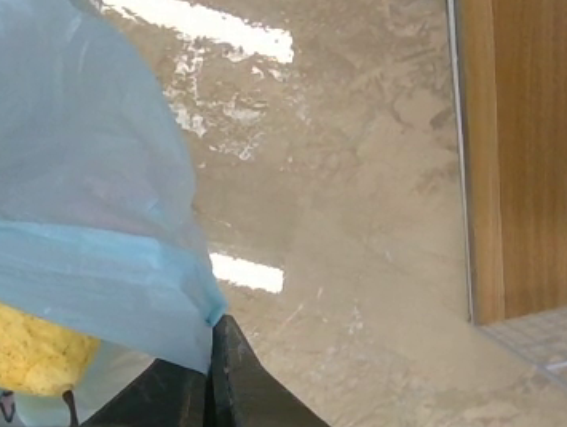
Need depth of point column 368, row 335 from the camera. Measure in cm. Leave out the unit.
Answer:
45
Compute the depth of point column 171, row 63 in camera coordinates. Measure in cm. Leave out the unit.
Answer:
38
In this picture, how far from the camera is point column 392, row 319 in cm? Leave out the unit.
Answer:
45
How much distance separates the camera from point column 433, row 175 in cm? Leave out the unit.
Answer:
44
Depth estimate for point column 307, row 79, please. Measure in cm. Leave out the unit.
Answer:
40
depth from camera for point column 291, row 115
Measure in cm. Leave out the unit.
Answer:
40
Guess how far point column 305, row 234 is from the lens. Measure in cm. Leave out the unit.
Answer:
42
